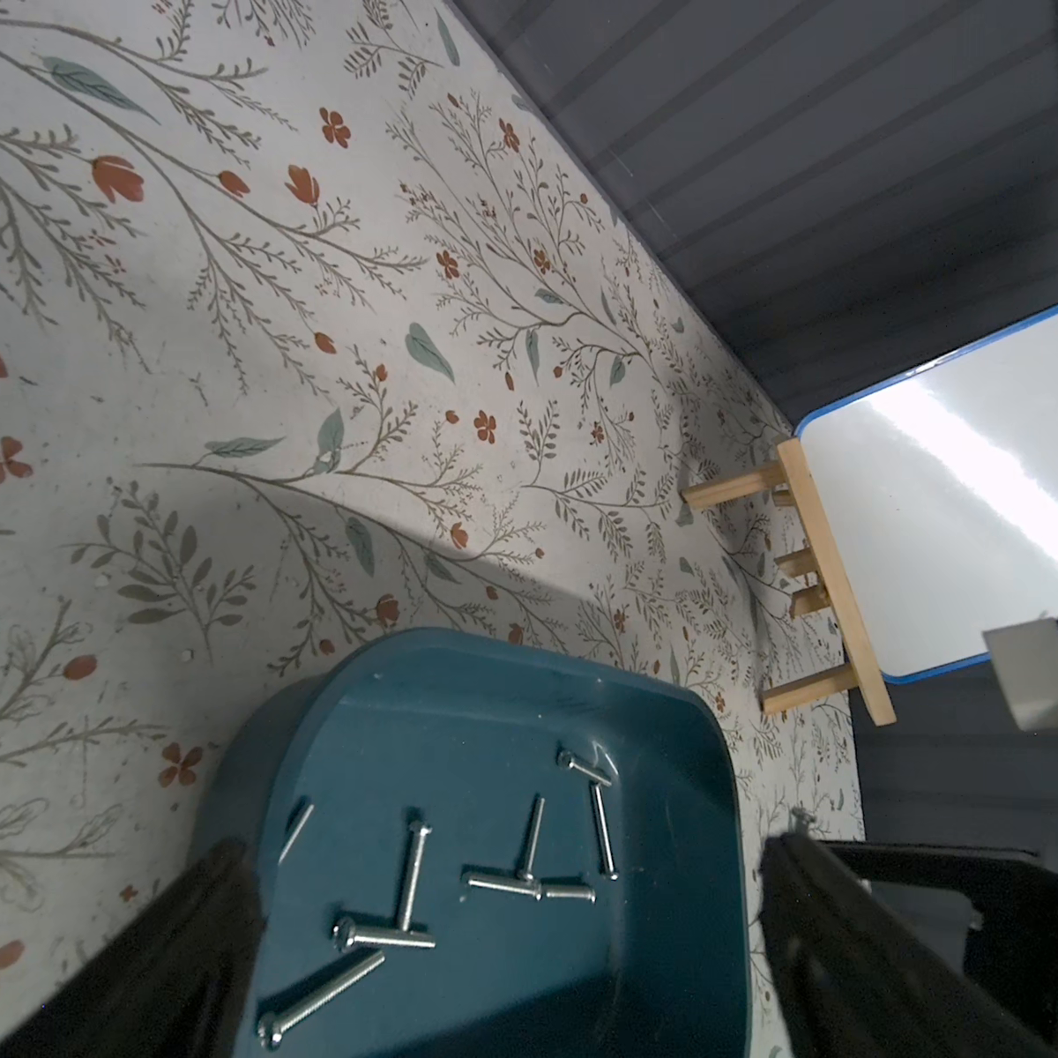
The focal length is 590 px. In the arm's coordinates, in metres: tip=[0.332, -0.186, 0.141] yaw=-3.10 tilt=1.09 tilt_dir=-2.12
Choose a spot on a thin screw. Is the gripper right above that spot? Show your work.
Thin screw: at (420, 828)
Where the gripper would land: (203, 820)
Gap right in the image: about 0.078 m
Gap up in the image: about -0.007 m
Image right, in the arm's axes = (cos(yaw), sin(yaw)) = (cos(-3.10), sin(-3.10)) = (-0.999, -0.042)
Image up, in the arm's axes = (-sin(yaw), cos(yaw)) = (0.042, -0.999)
Move = gap right * image right + gap up * image up = 0.078 * (-0.999, -0.042) + (-0.007) * (0.042, -0.999) = (-0.078, 0.004) m
New position = tip + move = (0.332, -0.186) + (-0.078, 0.004) = (0.254, -0.182) m
Distance to move = sqrt((-0.078)^2 + 0.004^2) = 0.078 m
Lined up (within 0.02 m)? 0.078 >= 0.02, so no
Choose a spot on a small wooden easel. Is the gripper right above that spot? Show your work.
Small wooden easel: at (819, 560)
Where the gripper would land: (203, 820)
Gap right in the image: about 0.358 m
Gap up in the image: about 0.137 m
Image right, in the arm's axes = (cos(yaw), sin(yaw)) = (cos(-3.10), sin(-3.10)) = (-0.999, -0.042)
Image up, in the arm's axes = (-sin(yaw), cos(yaw)) = (0.042, -0.999)
Move = gap right * image right + gap up * image up = 0.358 * (-0.999, -0.042) + 0.137 * (0.042, -0.999) = (-0.352, -0.152) m
New position = tip + move = (0.332, -0.186) + (-0.352, -0.152) = (-0.020, -0.338) m
Distance to move = sqrt((-0.352)^2 + (-0.152)^2) = 0.383 m
Lined up (within 0.02 m)? 0.383 >= 0.02, so no
